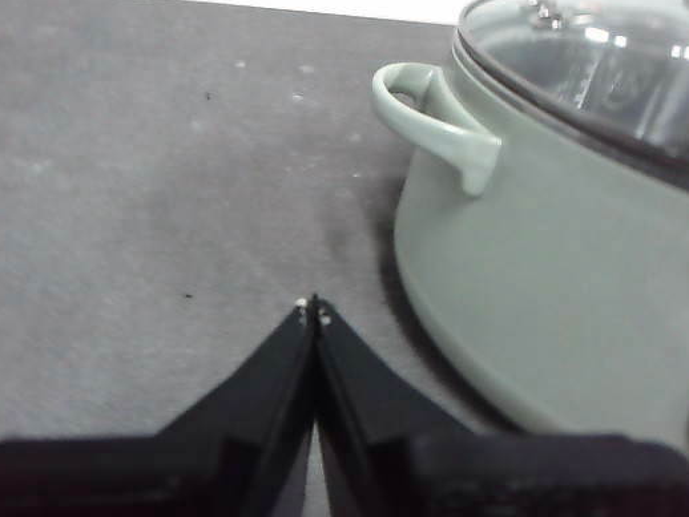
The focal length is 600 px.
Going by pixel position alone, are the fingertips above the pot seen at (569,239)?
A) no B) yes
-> A
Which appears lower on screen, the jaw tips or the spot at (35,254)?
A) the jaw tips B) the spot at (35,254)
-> A
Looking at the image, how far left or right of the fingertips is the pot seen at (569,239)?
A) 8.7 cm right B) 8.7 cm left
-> A
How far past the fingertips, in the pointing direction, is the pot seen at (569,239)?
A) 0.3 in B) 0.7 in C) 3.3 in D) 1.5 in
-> C
